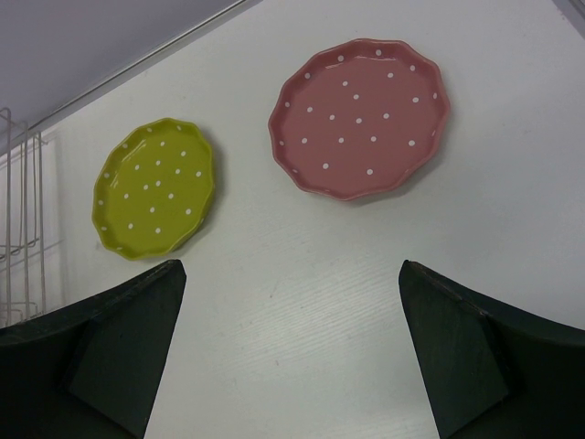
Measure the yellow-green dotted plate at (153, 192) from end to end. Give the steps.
Real size ≈ 19.1 cm
Edge pixels: (122, 255), (188, 123)
Apparent size = √((188 - 122)² + (255 - 123)²) = 148 px
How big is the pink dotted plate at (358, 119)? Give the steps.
Real size ≈ 19.2 cm
Edge pixels: (271, 138), (447, 97)
Apparent size = √((447 - 271)² + (138 - 97)²) = 181 px
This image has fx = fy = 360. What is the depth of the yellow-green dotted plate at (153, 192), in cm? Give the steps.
Depth = focal length × real size / apparent size = 360 × 19.1 / 148 = 46.5 cm
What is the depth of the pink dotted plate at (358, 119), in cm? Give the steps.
Depth = focal length × real size / apparent size = 360 × 19.2 / 181 = 38.2 cm
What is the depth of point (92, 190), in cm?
53.1
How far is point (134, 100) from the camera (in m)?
0.55
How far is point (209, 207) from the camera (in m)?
0.45
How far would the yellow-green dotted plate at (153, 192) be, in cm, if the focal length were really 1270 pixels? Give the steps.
Depth = focal length × real size / apparent size = 1270 × 19.1 / 148 = 163.9 cm
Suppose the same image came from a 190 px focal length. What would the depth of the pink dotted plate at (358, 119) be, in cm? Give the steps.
Depth = focal length × real size / apparent size = 190 × 19.2 / 181 = 20.2 cm
